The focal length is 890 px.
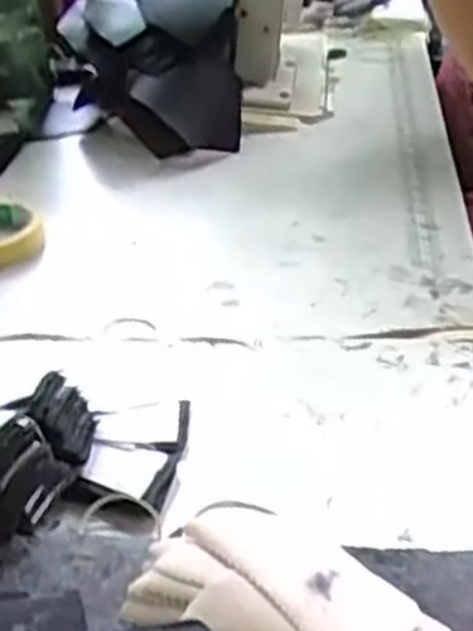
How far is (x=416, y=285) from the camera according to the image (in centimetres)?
68.3

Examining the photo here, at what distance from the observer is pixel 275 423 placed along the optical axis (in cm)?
54.1

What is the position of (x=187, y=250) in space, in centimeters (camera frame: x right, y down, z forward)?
(-4.1, -5.4, 75.3)

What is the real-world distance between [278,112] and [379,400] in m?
0.512

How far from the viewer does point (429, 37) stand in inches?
46.14

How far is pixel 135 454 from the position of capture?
511 mm

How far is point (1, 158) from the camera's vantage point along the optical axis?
945mm

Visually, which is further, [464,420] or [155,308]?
[155,308]

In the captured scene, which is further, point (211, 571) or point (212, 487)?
point (212, 487)

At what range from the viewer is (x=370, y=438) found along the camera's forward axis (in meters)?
0.531

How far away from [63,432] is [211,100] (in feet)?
1.709

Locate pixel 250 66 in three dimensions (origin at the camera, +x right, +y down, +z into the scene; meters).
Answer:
(0.015, -0.278, 1.018)

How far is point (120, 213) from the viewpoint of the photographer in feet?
2.745

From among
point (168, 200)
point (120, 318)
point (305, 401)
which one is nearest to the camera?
point (305, 401)

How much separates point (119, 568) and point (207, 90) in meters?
0.619

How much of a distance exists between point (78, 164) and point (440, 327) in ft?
1.586

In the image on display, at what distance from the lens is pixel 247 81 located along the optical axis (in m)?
1.020

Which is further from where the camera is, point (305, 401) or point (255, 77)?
point (255, 77)

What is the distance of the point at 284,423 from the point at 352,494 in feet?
0.236

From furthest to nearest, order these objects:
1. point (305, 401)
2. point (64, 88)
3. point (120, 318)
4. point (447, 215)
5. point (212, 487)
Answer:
point (64, 88) → point (447, 215) → point (120, 318) → point (305, 401) → point (212, 487)

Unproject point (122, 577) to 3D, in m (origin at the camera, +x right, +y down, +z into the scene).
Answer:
(-0.054, 0.124, 0.416)

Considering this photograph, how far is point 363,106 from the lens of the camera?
0.993m

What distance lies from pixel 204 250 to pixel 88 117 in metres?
0.339
